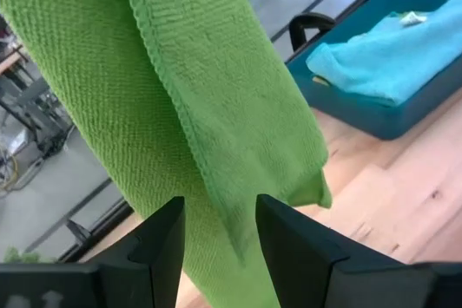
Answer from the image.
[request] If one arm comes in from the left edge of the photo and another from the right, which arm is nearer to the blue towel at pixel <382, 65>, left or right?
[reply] Right
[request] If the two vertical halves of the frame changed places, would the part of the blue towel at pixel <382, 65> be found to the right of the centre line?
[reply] No
